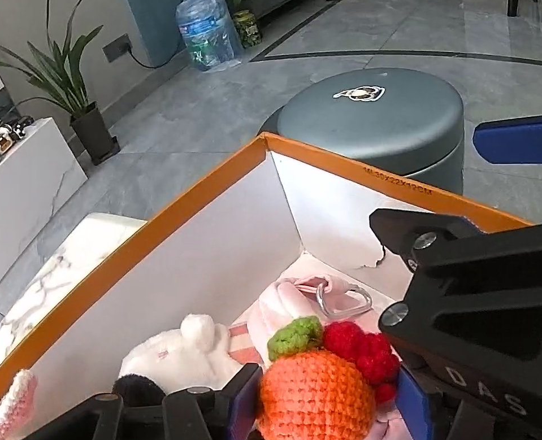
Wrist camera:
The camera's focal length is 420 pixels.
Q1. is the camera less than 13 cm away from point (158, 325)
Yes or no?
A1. No.

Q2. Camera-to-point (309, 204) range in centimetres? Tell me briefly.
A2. It's about 27 cm away.

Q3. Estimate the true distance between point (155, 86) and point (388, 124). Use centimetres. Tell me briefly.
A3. 192 cm or so.

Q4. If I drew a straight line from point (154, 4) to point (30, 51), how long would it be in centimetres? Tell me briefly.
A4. That's roughly 77 cm.

